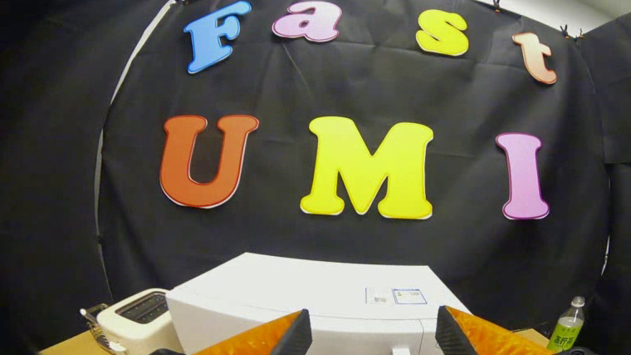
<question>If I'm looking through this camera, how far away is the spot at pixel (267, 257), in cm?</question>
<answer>roughly 53.9 cm</answer>
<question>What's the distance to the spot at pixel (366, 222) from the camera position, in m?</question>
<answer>roughly 0.653 m</answer>
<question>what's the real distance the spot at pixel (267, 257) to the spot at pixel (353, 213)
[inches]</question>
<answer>roughly 9.9 in</answer>
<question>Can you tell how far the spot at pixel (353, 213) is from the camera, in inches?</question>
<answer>roughly 26.0 in</answer>
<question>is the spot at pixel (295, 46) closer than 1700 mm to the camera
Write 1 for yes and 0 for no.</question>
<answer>1</answer>
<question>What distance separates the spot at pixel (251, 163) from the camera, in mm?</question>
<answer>roughly 699 mm</answer>
